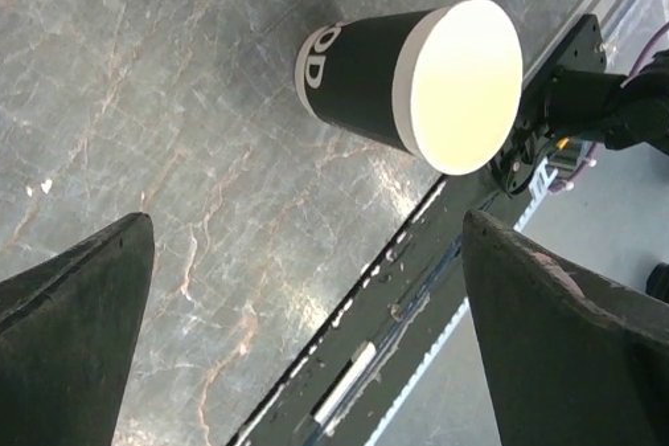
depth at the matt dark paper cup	10.4 inches
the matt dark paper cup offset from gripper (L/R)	Right by 1.8 inches
